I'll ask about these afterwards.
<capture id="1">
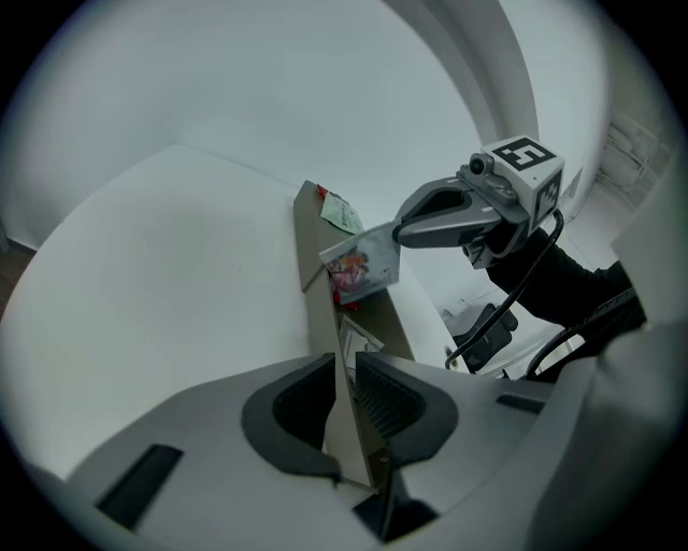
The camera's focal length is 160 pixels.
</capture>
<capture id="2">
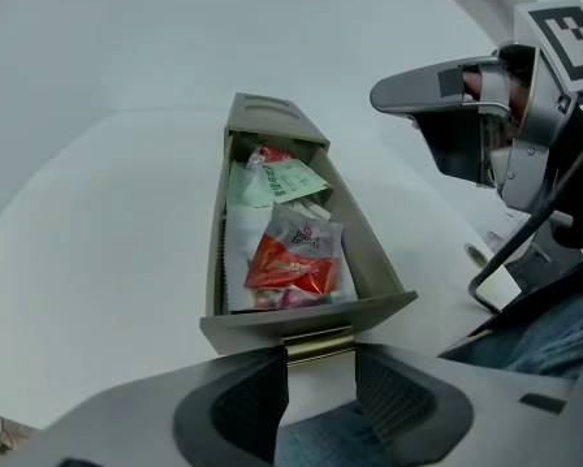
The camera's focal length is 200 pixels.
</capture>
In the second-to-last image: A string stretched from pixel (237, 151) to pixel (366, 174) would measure 366 mm.
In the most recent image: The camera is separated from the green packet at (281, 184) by 189 mm.
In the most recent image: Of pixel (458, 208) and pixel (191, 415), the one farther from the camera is pixel (458, 208).
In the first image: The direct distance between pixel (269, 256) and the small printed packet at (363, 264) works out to 132 mm.
